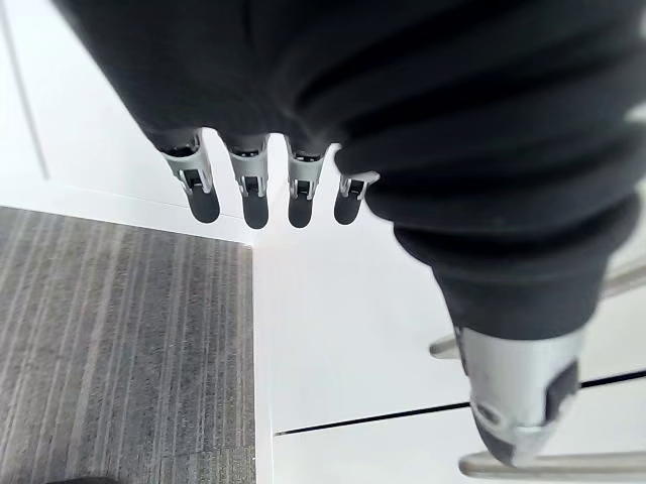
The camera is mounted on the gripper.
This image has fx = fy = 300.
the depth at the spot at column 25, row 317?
516 mm
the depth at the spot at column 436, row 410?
231 mm
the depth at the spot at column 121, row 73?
66 mm
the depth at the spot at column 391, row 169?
66 mm
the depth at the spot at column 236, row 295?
702 mm
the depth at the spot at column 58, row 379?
498 mm
